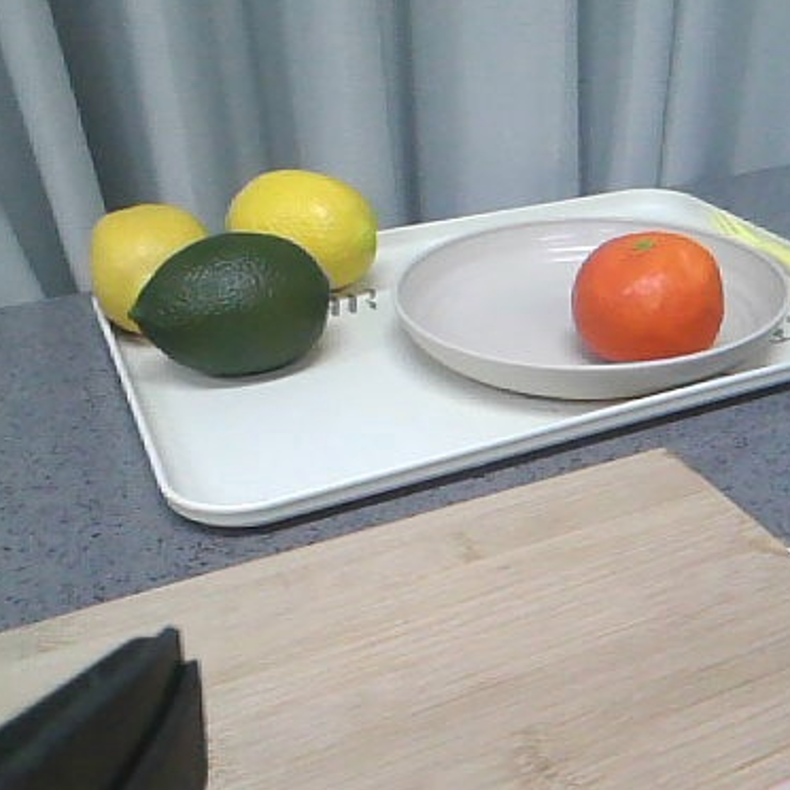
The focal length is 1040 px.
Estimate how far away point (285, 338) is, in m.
0.476
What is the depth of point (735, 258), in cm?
56.7
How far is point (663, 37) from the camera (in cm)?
71.2
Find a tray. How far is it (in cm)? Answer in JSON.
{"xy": [364, 421], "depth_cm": 45.8}
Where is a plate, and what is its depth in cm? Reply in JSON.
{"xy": [485, 300], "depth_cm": 57.3}
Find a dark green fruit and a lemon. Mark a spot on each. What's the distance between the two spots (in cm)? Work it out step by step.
Dark green fruit: pixel (236, 304), depth ≈ 45.8 cm
Lemon: pixel (311, 209), depth ≈ 54.2 cm
Gap across the image ≈ 6.3 cm
Depth gap = 54.2 - 45.8 = 8.4 cm
Distance = √(gap across the image² + depth gap²) = √(6.3² + 8.4²) = 10.5 cm
